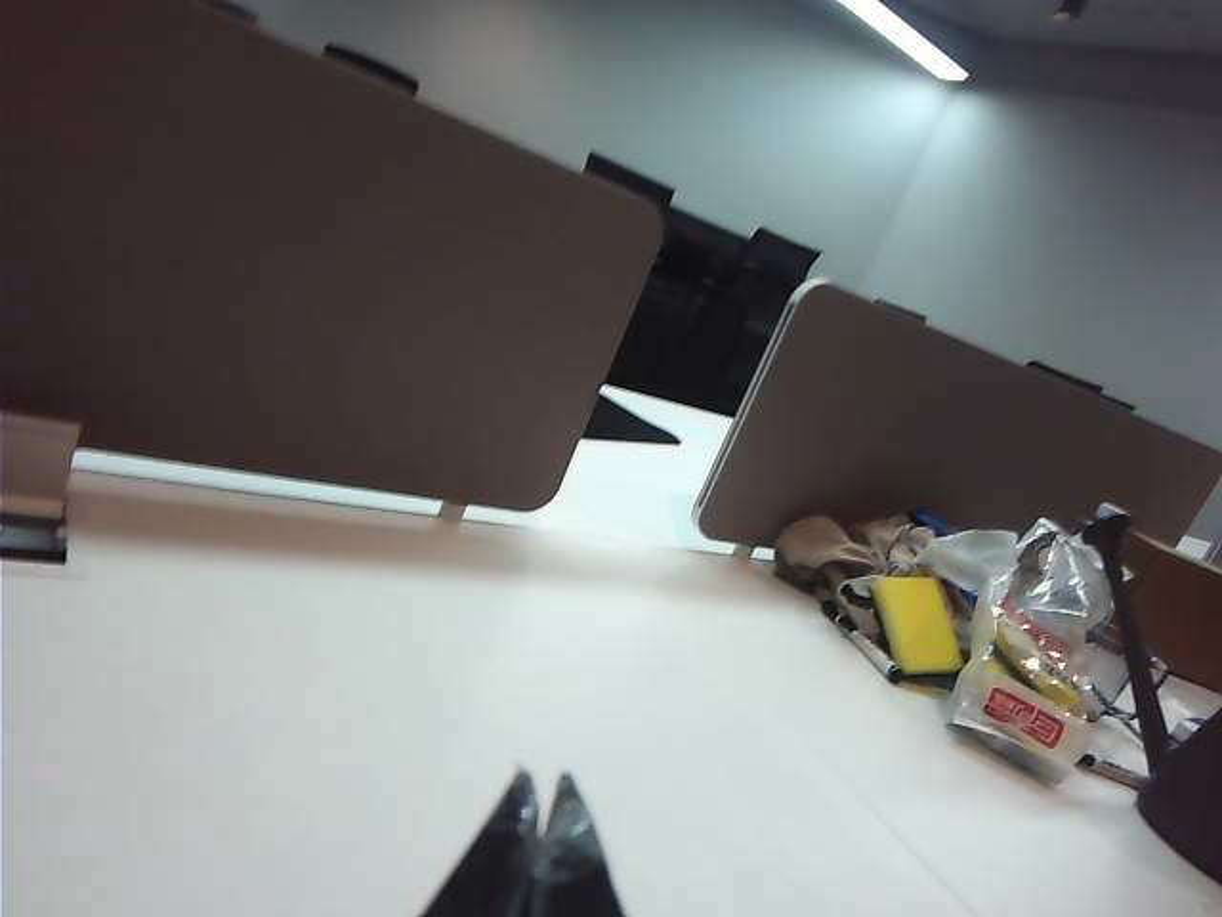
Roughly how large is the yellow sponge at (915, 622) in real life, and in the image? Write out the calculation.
Actual size ≈ 10.4 cm
Endpoints: (904, 577), (929, 673)
Apparent size = √((929 - 904)² + (673 - 577)²) = 99 px
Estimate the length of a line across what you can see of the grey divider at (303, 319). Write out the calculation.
Actual size ≈ 32.4 cm
Endpoints: (280, 475), (342, 67)
Apparent size = √((342 - 280)² + (475 - 67)²) = 413 px
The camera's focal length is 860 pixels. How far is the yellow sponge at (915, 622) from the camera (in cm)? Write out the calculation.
Depth = focal length × actual size / apparent size = 860 × 10.4 / 99 = 90.3 cm
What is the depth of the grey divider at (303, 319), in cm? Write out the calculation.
Depth = focal length × actual size / apparent size = 860 × 32.4 / 413 = 67.5 cm
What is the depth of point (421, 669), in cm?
59.6
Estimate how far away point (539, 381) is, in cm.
81.1
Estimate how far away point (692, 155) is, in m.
4.680
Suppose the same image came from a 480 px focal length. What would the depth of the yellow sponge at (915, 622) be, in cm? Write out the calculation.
Depth = focal length × actual size / apparent size = 480 × 10.4 / 99 = 50.4 cm
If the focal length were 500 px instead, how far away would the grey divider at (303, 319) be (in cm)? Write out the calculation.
Depth = focal length × actual size / apparent size = 500 × 32.4 / 413 = 39.2 cm
